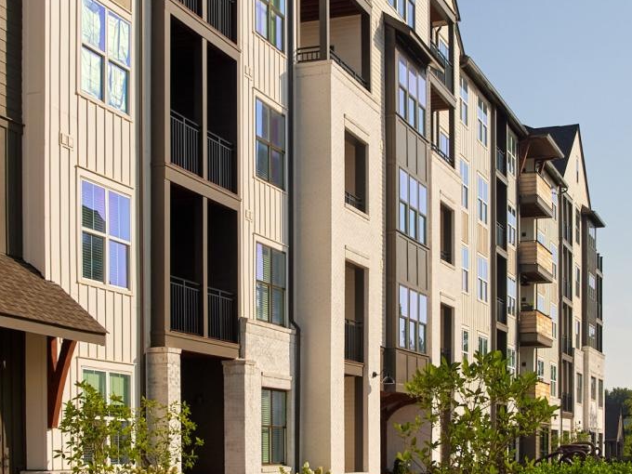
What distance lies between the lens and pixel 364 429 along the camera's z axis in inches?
1313

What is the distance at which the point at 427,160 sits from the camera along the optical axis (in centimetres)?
3885

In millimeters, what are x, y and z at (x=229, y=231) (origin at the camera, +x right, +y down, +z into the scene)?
(-1687, -99, 26925)

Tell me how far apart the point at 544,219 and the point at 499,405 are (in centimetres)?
4936

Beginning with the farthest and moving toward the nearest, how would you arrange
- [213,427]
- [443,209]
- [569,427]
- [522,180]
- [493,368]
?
[569,427] > [522,180] > [443,209] > [213,427] > [493,368]

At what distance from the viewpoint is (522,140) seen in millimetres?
58023

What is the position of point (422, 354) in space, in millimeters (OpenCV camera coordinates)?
(2948, 3256, 38305)

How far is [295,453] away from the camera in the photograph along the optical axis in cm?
2963

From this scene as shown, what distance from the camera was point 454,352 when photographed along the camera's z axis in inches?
1696

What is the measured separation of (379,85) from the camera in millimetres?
34874

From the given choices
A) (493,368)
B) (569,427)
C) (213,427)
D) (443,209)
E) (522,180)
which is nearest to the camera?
(493,368)

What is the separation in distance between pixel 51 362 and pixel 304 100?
11.4 metres

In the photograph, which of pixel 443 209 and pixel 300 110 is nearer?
pixel 300 110

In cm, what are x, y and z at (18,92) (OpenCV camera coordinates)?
(-448, -217, 2088)

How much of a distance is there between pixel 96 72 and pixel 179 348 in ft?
16.6

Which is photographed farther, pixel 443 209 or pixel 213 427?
pixel 443 209

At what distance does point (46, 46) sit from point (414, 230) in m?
18.2

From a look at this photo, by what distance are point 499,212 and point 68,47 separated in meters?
34.2

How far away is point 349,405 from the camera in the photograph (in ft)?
110

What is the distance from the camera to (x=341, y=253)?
3081 centimetres

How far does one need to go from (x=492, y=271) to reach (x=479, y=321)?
3069 mm

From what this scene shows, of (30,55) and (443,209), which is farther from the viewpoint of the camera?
(443,209)

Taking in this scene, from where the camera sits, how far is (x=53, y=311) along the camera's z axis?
1935 centimetres
